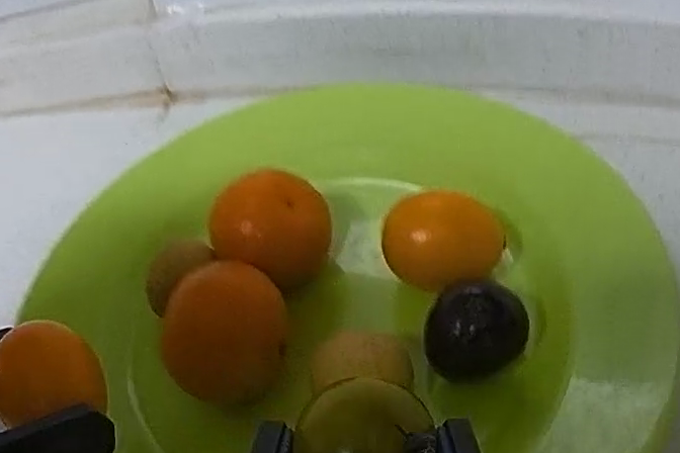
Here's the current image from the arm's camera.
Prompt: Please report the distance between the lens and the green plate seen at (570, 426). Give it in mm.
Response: Roughly 154 millimetres

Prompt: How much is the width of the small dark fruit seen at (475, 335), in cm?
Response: Roughly 2.9 centimetres

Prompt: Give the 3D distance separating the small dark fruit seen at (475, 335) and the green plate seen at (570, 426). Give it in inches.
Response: Roughly 1.4 inches

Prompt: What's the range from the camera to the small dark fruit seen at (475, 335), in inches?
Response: Roughly 6.4 inches

